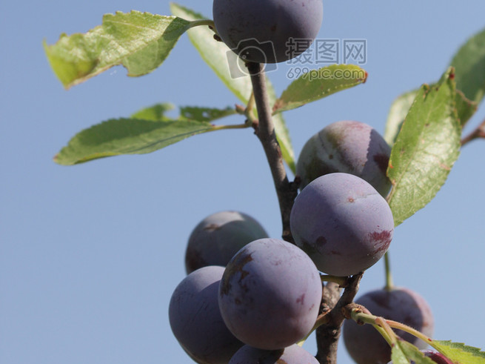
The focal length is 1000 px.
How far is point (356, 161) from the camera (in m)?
0.177
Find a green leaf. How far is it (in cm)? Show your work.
Pixel: (127, 139)
Opposite edges: (58, 153), (210, 124)
Size in the image = √((210 - 58)² + (153 - 124)²) = 155 px
True size ≈ 2.8 cm
Depth = focal length · true size / size in the image = 1000 · 2.8 / 155 = 18.1 cm
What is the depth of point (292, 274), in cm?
15.0
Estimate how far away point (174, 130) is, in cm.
18.7
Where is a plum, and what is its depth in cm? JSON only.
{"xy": [267, 10], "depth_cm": 15.8}
